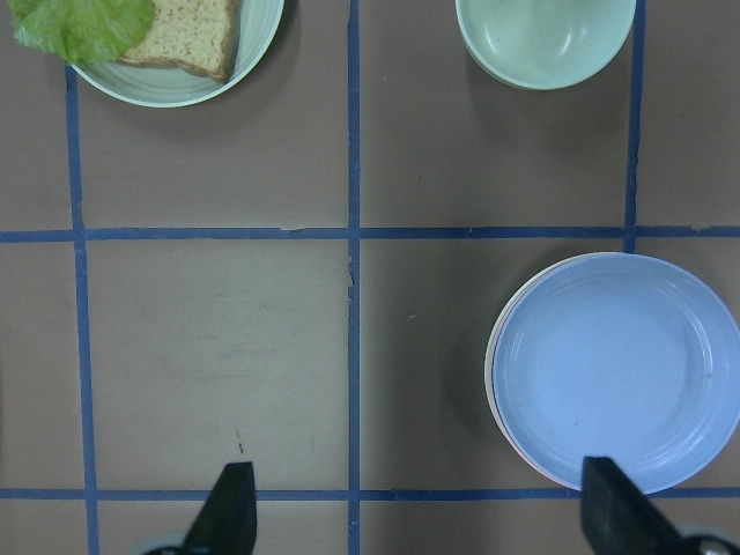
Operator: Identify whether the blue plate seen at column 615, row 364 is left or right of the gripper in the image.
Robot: Right.
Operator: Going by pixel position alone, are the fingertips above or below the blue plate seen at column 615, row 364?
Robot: Below.
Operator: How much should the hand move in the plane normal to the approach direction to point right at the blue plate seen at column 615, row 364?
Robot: Right: 20.1 centimeters / down: 5.4 centimeters.
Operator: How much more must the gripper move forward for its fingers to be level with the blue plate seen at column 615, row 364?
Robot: 31.5 centimeters.
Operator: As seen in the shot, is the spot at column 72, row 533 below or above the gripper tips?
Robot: Below.
